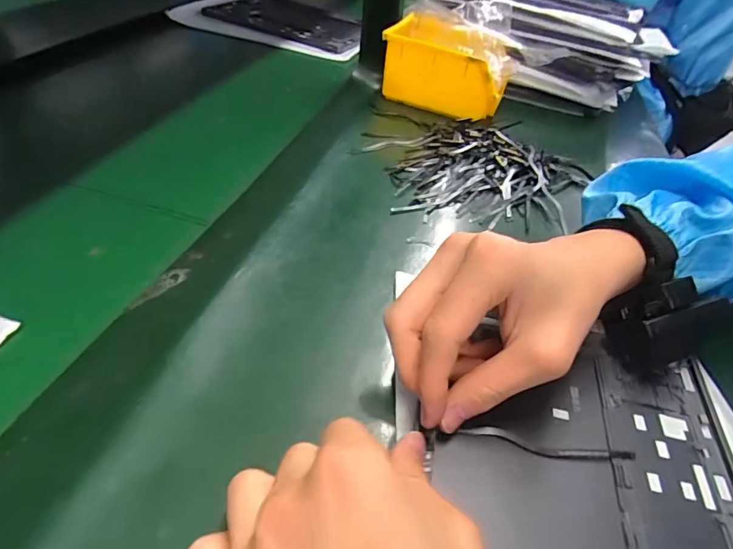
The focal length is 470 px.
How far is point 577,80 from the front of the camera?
22.03 inches

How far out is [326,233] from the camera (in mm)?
349

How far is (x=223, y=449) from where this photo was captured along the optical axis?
0.22m

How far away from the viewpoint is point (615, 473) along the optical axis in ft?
0.77

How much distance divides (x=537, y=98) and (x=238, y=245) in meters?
0.46

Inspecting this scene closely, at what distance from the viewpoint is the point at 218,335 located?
0.878ft

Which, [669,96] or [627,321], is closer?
[627,321]

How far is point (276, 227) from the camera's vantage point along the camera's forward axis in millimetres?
342

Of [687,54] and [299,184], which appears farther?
[687,54]

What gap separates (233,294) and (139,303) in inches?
2.09

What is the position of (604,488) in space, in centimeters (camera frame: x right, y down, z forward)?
(11.8, 10.5, 23.0)

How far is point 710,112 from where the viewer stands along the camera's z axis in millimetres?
1029

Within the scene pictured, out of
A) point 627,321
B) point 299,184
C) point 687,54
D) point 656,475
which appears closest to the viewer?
point 656,475

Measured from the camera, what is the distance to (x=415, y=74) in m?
0.50

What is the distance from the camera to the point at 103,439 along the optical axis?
0.697 feet

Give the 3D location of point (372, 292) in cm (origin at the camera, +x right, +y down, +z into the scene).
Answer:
(0.4, 1.2, 31.6)

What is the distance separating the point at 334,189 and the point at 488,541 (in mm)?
273

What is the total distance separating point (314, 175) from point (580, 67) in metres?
0.36

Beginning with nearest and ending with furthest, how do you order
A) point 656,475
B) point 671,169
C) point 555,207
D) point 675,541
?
point 675,541 < point 656,475 < point 671,169 < point 555,207

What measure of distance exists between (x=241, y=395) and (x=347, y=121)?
33.7 centimetres

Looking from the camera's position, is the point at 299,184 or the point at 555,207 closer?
the point at 299,184

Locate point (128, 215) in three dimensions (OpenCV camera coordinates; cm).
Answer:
(-17.9, -4.5, 35.3)

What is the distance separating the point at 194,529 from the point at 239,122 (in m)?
0.40
